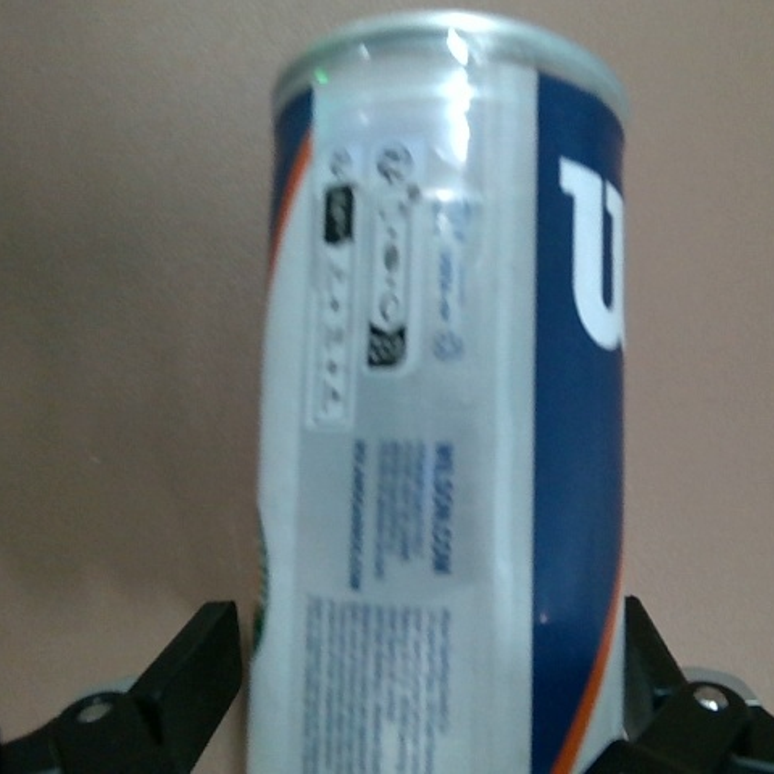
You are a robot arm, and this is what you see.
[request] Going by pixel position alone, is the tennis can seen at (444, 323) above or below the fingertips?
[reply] above
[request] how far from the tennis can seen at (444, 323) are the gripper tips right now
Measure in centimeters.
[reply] roughly 9.8 cm
